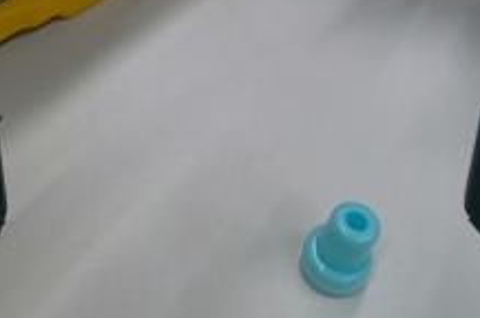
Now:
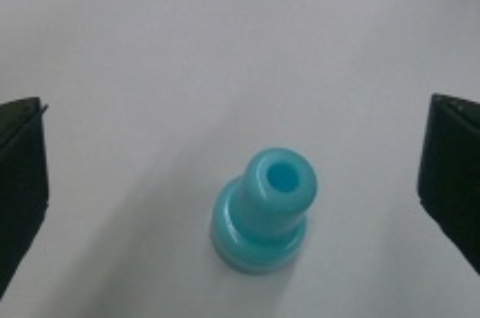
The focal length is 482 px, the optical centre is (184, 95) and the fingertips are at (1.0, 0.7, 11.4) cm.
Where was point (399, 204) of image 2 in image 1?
[455, 241]
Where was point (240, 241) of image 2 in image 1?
[324, 269]
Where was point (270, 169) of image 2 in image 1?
[347, 215]
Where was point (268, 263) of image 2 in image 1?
[346, 287]
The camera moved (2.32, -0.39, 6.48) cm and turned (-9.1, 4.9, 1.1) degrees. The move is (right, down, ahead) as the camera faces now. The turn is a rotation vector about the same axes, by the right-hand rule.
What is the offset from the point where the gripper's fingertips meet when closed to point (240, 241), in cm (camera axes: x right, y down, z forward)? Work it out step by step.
In image 1: (324, 269)
Lens distortion: small
Without the rotation = (324, 269) rotated by (9.1, -4.9, -1.1) degrees = (278, 182)
Shift in y = 182 - 241 = -59 px
Pixels from centre = 182 - 95 = 87 px
Depth = (focal length × move down - pixels from centre × move ahead) / shift = (482 × (-0.39) - 87 × 6.48) / (-59) = (-187.98 - 563.76) / (-59) = -751.74 / (-59) = 12.7 cm
Right of the camera = (x - centre x) × depth / focal length = (240 - 184) × 12.7 / 482 = 1.5 cm
Down from the camera = (y - centre y) × depth / focal length = (241 - 95) × 12.7 / 482 = 3.8 cm
Offset = (right, down, depth) - fingertips = (1.5, 3.8, 12.7) - (1.0, 0.7, 11.4) = (0.5, 3.1, 1.3) cm
Between the fingers? no
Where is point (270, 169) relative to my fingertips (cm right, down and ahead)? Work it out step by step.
In image 1: (347, 215)
Lens distortion: small
Without the rotation = (347, 215) rotated by (9.1, -4.9, -1.1) degrees = (300, 132)
Shift in y = 132 - 169 = -37 px
Pixels from centre = 132 - 95 = 37 px
Depth = (focal length × move down - pixels from centre × move ahead) / shift = (482 × (-0.39) - 37 × 6.48) / (-37) = (-187.98 - 239.76) / (-37) = -427.74 / (-37) = 11.6 cm
Right of the camera = (x - centre x) × depth / focal length = (270 - 184) × 11.6 / 482 = 2.1 cm
Down from the camera = (y - centre y) × depth / focal length = (169 - 95) × 11.6 / 482 = 1.8 cm
Offset = (right, down, depth) - fingertips = (2.1, 1.8, 11.6) - (1.0, 0.7, 11.4) = (1.1, 1.1, 0.2) cm
Between the fingers? maybe
